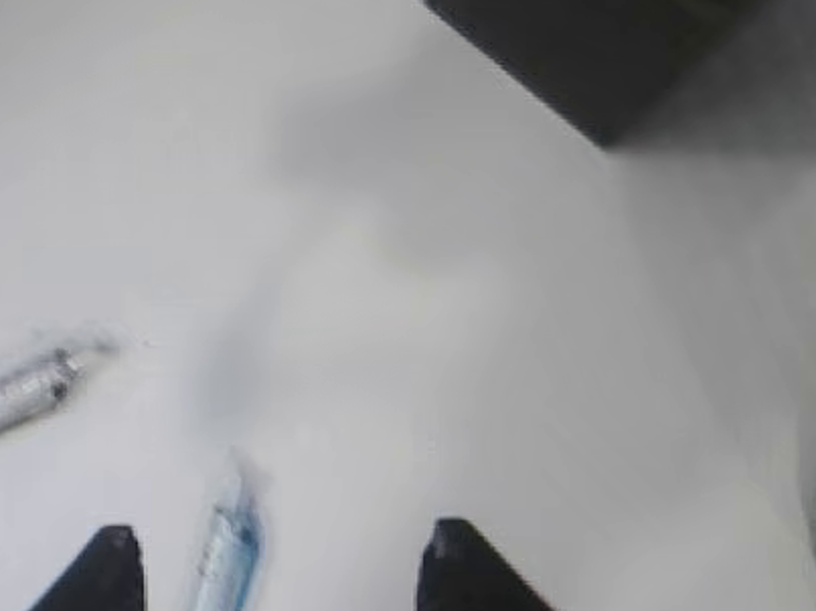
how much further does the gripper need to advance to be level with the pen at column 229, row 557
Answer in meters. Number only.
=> 0.125
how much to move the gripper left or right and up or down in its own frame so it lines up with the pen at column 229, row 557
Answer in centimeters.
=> 1.0 left and 9.4 down
